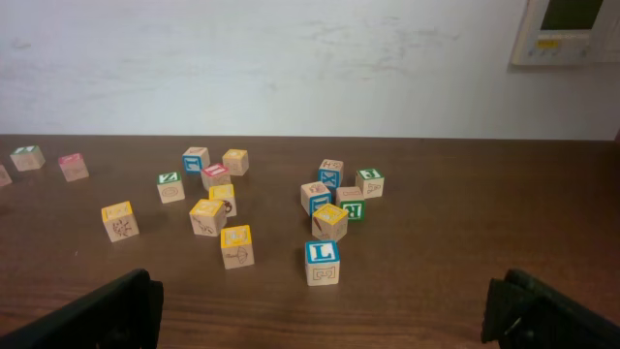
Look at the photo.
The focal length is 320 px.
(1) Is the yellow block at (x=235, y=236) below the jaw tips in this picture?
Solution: no
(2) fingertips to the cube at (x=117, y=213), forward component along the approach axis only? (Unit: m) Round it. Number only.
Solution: 0.24
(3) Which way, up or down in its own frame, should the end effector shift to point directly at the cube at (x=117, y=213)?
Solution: down
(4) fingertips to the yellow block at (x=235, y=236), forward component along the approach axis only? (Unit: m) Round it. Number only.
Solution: 0.20
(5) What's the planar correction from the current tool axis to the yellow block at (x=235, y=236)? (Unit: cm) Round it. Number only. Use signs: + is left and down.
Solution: (8, 12)
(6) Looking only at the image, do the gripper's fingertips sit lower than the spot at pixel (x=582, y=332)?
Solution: no
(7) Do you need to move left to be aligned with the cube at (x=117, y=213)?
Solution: yes
